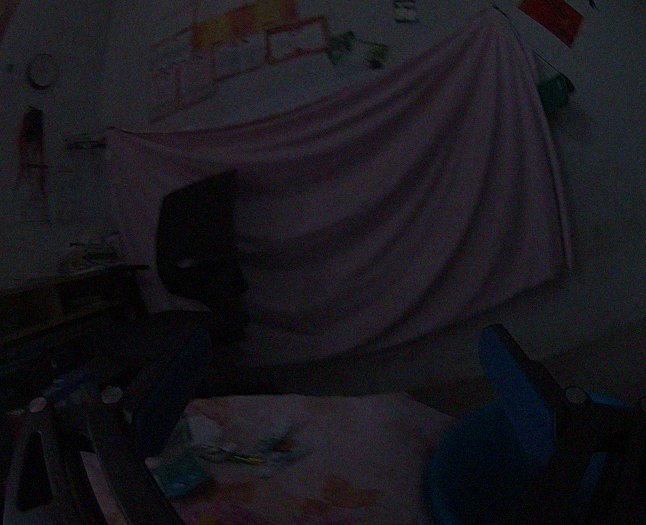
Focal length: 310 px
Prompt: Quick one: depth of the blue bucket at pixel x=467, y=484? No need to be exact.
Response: 0.30 meters.

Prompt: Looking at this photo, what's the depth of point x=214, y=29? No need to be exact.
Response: 1.12 meters.

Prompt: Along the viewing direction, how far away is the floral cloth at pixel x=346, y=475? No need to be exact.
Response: 0.25 meters.

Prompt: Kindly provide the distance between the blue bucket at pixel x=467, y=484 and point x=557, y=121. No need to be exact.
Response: 1.31 meters.

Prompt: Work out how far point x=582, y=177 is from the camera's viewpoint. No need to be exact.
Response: 0.92 meters.

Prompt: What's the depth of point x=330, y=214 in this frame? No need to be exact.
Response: 1.08 meters.

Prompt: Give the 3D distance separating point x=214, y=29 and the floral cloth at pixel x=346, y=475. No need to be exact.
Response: 1.66 meters.

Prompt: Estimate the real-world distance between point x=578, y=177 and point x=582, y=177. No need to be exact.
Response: 0.03 meters.

